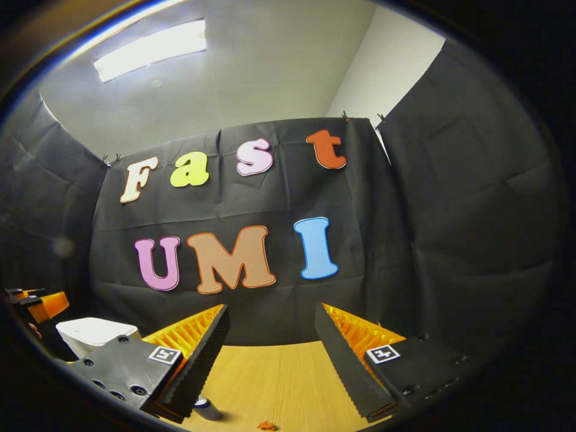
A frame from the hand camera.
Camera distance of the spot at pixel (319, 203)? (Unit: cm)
Approximately 96.1 cm.
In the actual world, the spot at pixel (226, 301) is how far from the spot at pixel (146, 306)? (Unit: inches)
approx 17.1 in
